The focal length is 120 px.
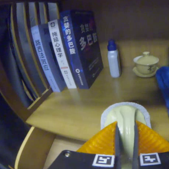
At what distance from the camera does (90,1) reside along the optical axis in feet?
1.144

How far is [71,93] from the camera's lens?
37.7 cm

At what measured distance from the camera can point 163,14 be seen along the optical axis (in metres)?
0.277

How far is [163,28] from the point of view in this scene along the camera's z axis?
30.7 centimetres

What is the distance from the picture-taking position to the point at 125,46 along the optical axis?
0.406 metres

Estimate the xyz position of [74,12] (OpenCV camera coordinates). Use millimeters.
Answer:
(-47, -214, 272)

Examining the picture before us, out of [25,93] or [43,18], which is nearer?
[43,18]

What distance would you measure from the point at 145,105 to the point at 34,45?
35.9cm

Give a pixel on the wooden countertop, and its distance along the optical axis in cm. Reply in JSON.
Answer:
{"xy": [72, 112], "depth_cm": 29.4}

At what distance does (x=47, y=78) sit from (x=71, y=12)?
236 millimetres

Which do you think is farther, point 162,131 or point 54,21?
point 54,21

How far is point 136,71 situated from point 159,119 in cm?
21.0

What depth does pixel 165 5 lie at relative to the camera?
0.251 metres

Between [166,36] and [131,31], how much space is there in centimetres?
13.1

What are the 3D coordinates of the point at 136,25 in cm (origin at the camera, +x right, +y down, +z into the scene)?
(16.7, -23.9, 34.3)

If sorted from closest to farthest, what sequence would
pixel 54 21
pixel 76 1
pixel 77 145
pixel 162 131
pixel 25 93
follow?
1. pixel 162 131
2. pixel 54 21
3. pixel 77 145
4. pixel 76 1
5. pixel 25 93

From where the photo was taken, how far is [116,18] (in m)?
0.357

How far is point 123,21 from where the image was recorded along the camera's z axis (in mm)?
353
